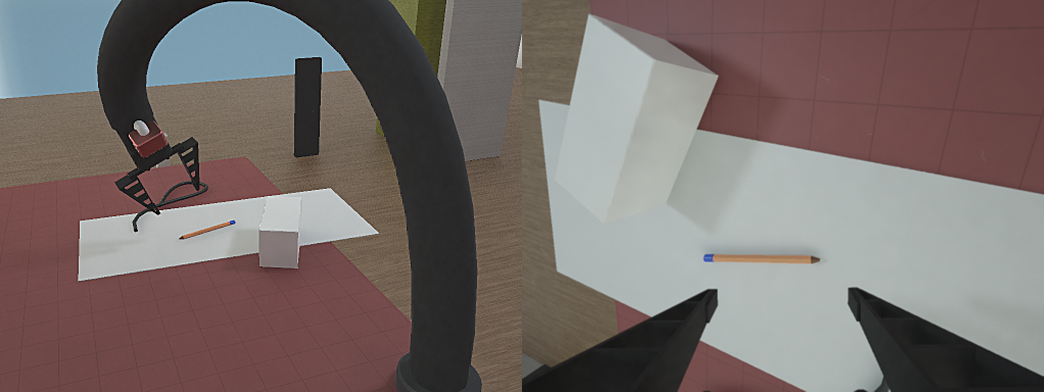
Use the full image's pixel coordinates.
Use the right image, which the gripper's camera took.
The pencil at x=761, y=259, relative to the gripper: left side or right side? Left!
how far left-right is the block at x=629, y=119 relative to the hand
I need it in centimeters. Close to 10.0 cm left.
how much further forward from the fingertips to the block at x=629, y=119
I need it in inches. About 1.6 in.
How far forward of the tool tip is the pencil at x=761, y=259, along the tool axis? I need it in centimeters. About 8.9 cm.
